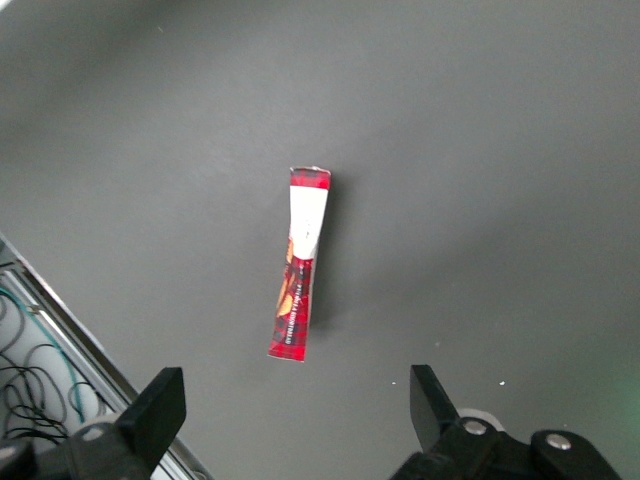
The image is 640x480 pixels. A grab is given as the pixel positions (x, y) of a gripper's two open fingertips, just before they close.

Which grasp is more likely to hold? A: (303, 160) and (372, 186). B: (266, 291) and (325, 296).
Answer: B

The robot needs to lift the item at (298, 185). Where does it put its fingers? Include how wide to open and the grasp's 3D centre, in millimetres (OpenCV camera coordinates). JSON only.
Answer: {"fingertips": [[276, 262], [323, 269]], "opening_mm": 53, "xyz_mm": [-26, 23, 438]}

